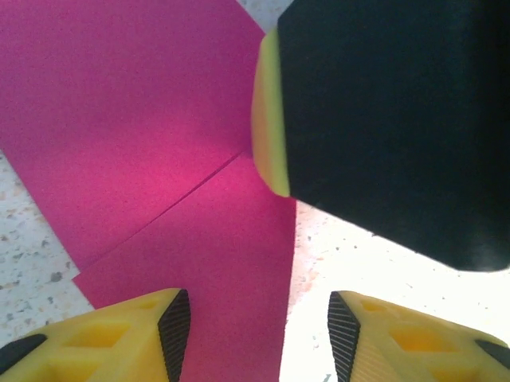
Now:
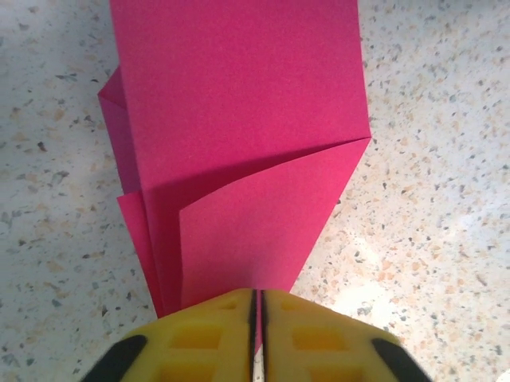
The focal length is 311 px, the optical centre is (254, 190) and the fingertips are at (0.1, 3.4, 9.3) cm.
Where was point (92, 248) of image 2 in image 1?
[6, 280]
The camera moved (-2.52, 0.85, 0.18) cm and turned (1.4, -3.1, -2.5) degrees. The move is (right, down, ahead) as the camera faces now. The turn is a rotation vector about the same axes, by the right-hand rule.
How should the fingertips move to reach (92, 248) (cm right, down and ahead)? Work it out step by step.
Same point in image 1: (6, 280)
Lens distortion: small
With the camera's turn undone = (6, 280) rotated by (-1.4, 3.1, 2.5) degrees = (27, 274)
Parallax in x = 27 − 92 = -65 px
Pixels from centre = 27 − 254 = -227 px
Depth = (focal length × move right − pixels from centre × move ahead) ÷ parallax = (311 × (-2.52) − (-227) × 0.18) ÷ (-65) = (-783.72 − (-40.86)) ÷ (-65) = -742.86 ÷ (-65) = 11.4 cm
Right of the camera = (x − centre x) × depth ÷ focal length = (92 − 254) × 11.4 ÷ 311 = -5.9 cm
Down from the camera = (y − centre y) × depth ÷ focal length = (248 − 190) × 11.4 ÷ 311 = 2.1 cm
Offset = (right, down, depth) − fingertips = (-5.9, 2.1, 11.4) − (0.1, 3.4, 9.3) = (-6.0, -1.3, 2.1) cm
Would the fingertips close on that exact spot? no
